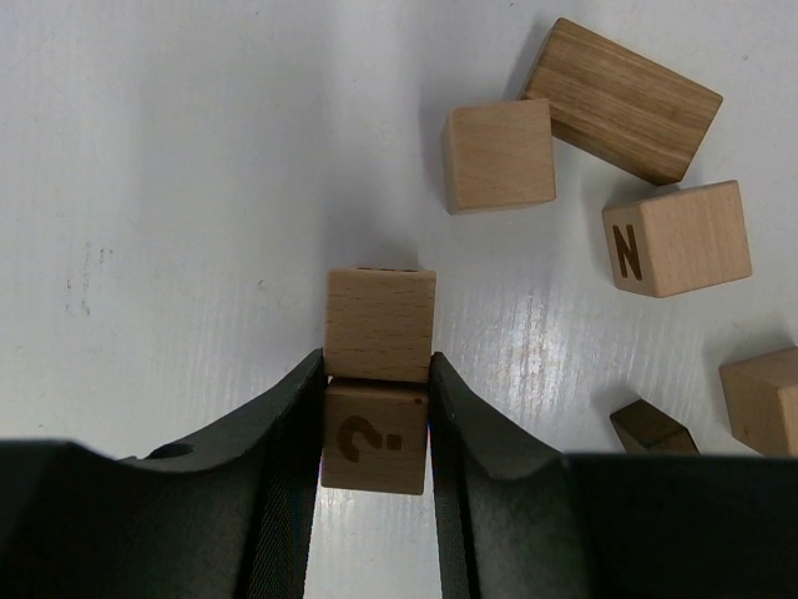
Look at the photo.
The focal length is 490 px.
**Not the length, the width: how wide is the plain cube seen at (496, 144)?**
31 millimetres

**Sanity check: how long is the slanted tan block seen at (625, 109) really?**
58 millimetres

**how far away is the plain cube seen at (496, 144) from the camera in this shot**
142 millimetres

